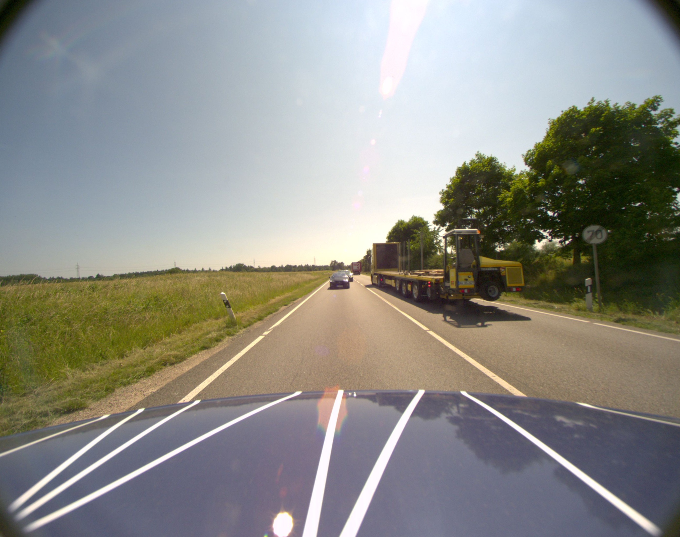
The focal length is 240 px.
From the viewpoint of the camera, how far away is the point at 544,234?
13.9 meters

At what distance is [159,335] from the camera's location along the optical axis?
6.38 metres

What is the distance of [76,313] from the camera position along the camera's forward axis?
6.55 meters

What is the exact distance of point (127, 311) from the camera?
7.64 m

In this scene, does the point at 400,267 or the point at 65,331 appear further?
the point at 400,267

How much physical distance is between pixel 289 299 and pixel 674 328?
14.4 m

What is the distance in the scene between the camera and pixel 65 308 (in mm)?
6865

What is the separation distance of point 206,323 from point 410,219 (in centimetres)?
4111

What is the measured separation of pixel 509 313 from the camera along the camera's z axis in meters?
8.25

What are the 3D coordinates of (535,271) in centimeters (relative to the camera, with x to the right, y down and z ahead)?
(462, 0, 568)

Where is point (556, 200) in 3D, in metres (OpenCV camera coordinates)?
(11.07, -3.62, 12.30)

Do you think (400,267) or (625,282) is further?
(400,267)

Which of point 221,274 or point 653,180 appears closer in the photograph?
point 653,180

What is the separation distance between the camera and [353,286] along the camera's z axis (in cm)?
2293

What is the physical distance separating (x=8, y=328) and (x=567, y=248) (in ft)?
75.7

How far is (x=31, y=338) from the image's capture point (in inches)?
213

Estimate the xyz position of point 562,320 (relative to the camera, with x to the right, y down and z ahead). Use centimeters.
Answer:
(654, 144, 705)

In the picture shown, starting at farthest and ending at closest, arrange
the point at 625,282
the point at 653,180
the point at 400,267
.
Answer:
the point at 400,267 → the point at 653,180 → the point at 625,282

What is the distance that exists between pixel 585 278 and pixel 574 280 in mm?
432

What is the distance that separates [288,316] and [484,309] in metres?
6.51

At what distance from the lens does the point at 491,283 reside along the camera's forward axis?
19.0 ft

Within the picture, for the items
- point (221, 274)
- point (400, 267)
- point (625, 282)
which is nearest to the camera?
point (625, 282)

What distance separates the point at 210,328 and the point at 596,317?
11551 mm
